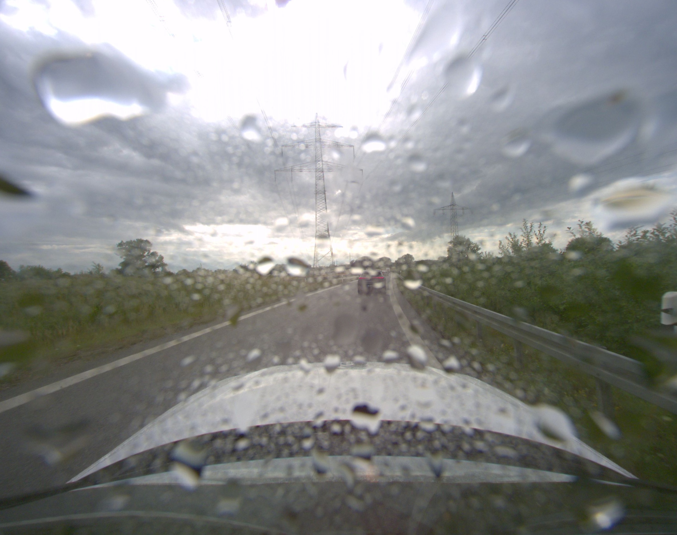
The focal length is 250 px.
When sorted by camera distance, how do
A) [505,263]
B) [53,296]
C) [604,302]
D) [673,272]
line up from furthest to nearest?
[505,263]
[53,296]
[604,302]
[673,272]

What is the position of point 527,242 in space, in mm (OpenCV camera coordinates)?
(7677, -984, 10569)

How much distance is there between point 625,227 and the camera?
386cm

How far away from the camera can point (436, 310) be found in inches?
341

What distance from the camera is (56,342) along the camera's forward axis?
676 centimetres

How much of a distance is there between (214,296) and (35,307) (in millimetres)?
6649

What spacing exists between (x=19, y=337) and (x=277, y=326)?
6.57 meters

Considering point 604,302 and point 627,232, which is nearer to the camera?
point 627,232

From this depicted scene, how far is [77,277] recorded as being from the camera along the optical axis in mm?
12780

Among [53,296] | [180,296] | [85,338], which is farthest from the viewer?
[180,296]

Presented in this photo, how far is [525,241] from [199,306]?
15228mm

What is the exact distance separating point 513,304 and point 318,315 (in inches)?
251

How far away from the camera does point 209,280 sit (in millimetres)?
17714

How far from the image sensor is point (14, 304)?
7.76m

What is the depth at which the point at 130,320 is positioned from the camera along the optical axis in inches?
358

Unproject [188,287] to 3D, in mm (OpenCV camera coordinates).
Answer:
(-8988, 1246, 14723)

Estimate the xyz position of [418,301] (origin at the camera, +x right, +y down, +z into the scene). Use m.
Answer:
(3.05, 1.41, 10.33)

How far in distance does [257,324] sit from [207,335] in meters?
1.33

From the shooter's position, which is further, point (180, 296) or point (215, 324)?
point (180, 296)

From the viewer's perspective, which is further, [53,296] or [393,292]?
[393,292]

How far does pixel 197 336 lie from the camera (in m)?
5.91

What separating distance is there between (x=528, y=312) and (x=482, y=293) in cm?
297

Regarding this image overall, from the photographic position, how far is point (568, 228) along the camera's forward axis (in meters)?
5.61
